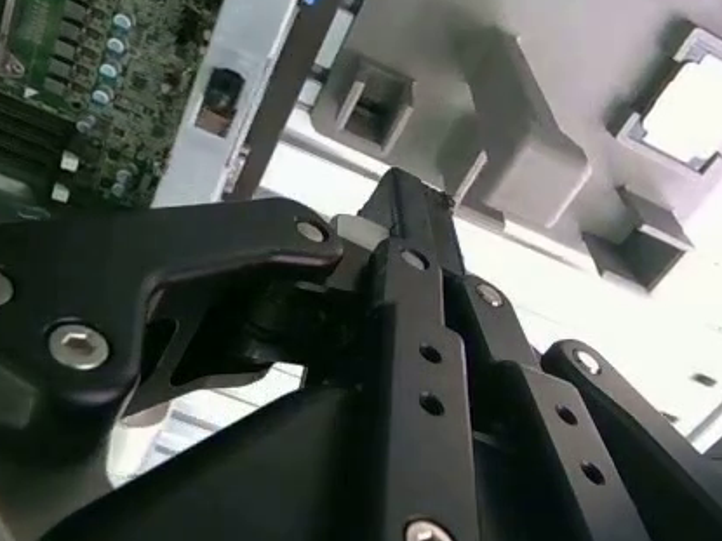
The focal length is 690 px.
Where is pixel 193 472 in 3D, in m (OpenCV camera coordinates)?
(-0.017, 0.020, 0.069)

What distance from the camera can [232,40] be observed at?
179 mm

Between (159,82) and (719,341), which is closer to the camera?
(159,82)

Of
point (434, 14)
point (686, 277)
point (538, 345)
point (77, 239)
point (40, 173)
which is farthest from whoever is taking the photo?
point (538, 345)

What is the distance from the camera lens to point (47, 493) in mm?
68

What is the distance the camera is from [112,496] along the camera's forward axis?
0.211 feet

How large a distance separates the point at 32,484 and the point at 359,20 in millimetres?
304

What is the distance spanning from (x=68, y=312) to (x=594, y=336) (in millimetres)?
413

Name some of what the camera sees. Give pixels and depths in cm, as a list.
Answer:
- cpu (703, 112): 33.5 cm

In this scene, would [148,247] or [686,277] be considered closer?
[148,247]

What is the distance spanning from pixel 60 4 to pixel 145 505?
32.3cm

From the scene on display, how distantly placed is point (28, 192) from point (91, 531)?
36.2 centimetres

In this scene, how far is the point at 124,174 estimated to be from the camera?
36.6cm

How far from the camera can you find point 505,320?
120 millimetres

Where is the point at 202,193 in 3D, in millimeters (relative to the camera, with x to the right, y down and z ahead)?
(-47, -23, 205)

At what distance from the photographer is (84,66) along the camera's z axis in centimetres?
33.8

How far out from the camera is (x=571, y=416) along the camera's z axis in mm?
95

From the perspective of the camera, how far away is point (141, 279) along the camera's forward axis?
0.09 meters
